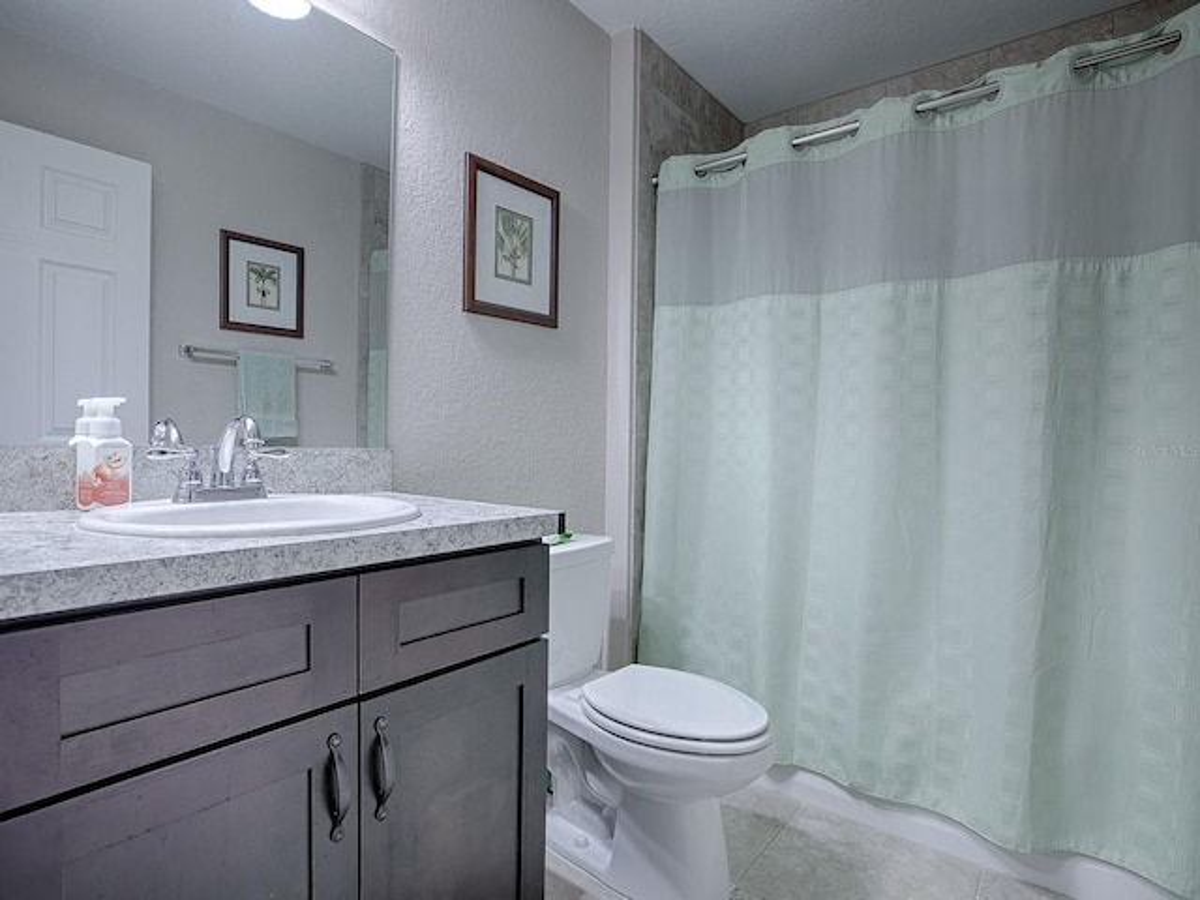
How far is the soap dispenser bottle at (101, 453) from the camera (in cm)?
105.9
